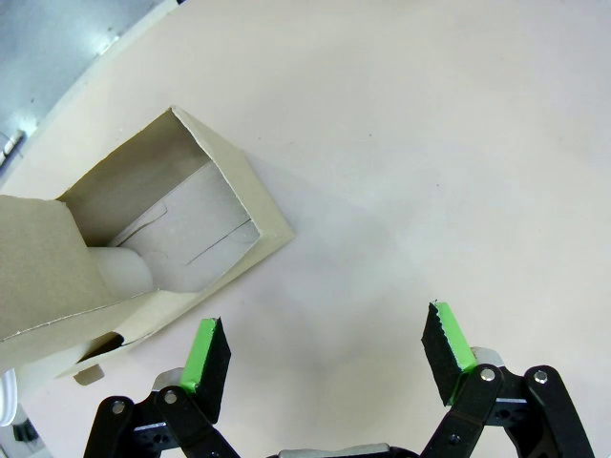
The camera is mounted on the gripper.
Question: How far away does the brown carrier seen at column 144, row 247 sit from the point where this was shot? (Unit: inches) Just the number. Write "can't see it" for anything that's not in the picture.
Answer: 10.1

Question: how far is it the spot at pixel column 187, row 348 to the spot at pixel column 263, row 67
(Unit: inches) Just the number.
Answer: 9.0

